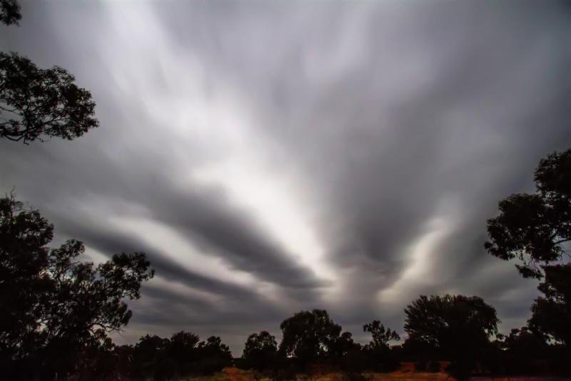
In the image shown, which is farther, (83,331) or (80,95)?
(83,331)

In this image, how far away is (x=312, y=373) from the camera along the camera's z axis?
64062 millimetres

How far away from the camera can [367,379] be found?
120 ft

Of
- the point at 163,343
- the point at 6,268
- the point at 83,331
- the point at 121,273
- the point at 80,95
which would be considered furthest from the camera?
the point at 163,343

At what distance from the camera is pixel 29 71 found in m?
16.5

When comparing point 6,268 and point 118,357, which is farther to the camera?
point 118,357

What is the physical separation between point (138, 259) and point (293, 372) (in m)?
39.9

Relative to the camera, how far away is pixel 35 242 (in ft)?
95.6

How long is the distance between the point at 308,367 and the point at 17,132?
7944 centimetres

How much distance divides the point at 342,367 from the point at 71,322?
53.4m

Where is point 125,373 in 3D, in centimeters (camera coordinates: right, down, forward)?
(-2390, 2726, 4069)

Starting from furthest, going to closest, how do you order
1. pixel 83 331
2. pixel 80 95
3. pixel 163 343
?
pixel 163 343
pixel 83 331
pixel 80 95

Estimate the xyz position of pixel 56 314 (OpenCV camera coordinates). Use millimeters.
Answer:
(-29629, 16035, 35219)

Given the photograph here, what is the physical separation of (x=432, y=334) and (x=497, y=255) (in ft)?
43.5

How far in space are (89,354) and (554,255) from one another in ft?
175

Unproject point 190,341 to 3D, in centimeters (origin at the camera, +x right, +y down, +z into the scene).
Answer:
(-2605, 4117, 7456)

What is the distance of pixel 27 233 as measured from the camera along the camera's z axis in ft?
94.0

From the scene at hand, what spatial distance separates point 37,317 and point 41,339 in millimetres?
2643

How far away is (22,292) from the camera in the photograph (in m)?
29.5

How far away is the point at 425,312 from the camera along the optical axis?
35.2 metres

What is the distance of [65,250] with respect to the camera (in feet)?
125

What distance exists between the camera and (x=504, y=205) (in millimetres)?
26047

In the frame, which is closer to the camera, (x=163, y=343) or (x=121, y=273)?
(x=121, y=273)
